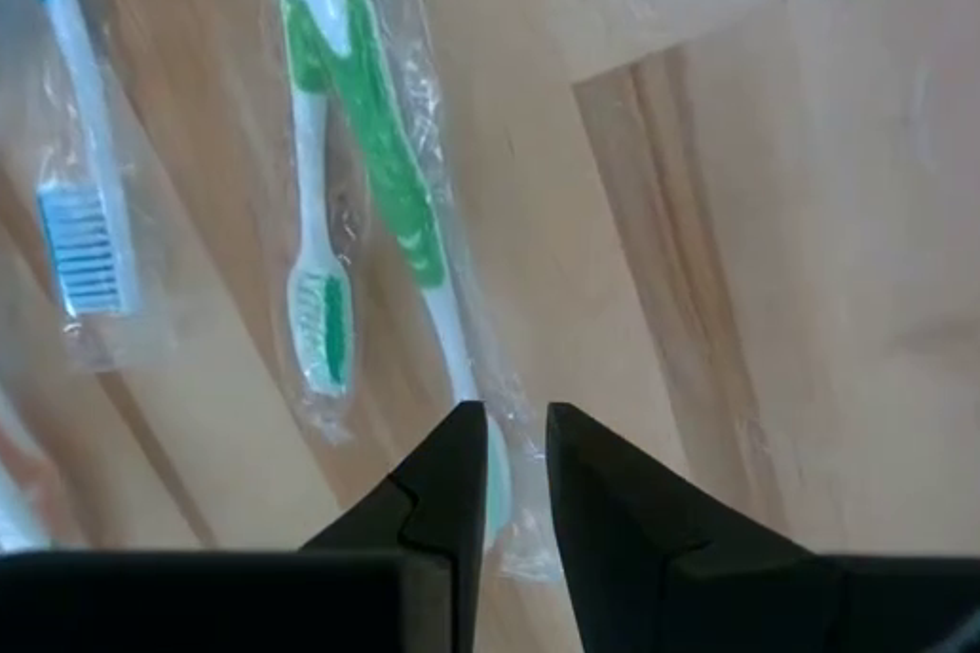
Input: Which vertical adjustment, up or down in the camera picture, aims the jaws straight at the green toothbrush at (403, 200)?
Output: It has to go up to point at the green toothbrush at (403, 200).
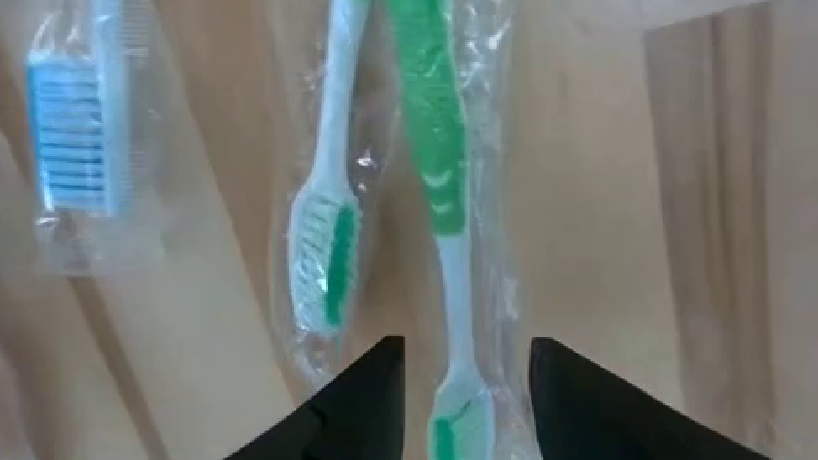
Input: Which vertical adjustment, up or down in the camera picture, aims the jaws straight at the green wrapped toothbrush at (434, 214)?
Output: It has to go up to point at the green wrapped toothbrush at (434, 214).
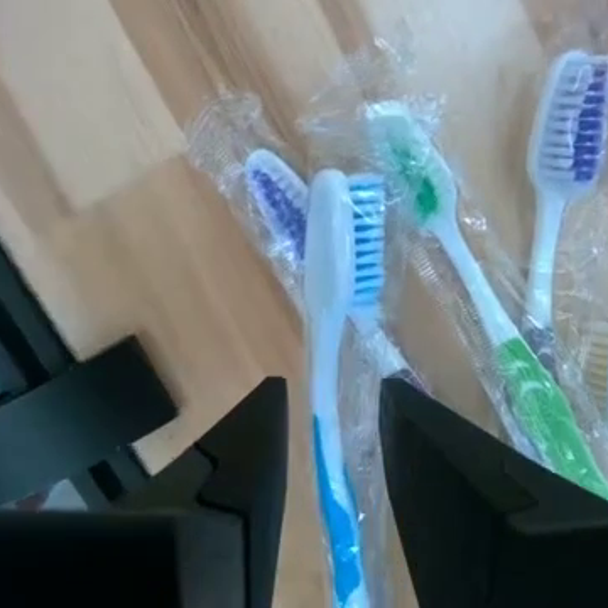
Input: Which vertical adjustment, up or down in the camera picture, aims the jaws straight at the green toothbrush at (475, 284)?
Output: It has to go up to point at the green toothbrush at (475, 284).
